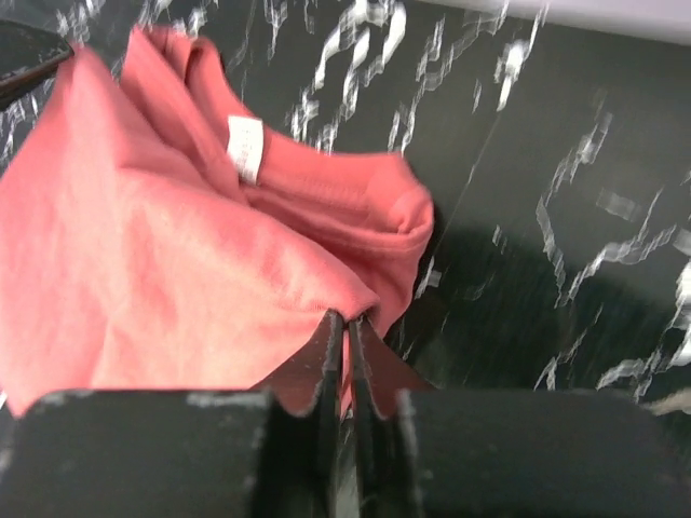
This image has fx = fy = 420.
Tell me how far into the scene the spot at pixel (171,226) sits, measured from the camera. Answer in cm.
18.2
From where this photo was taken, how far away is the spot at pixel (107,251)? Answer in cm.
21.7
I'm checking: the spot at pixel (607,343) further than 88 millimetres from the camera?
Yep.
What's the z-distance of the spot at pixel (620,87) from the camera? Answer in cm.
17.5
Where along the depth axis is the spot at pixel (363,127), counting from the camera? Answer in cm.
21.8
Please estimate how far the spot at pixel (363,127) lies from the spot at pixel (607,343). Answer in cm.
14.9
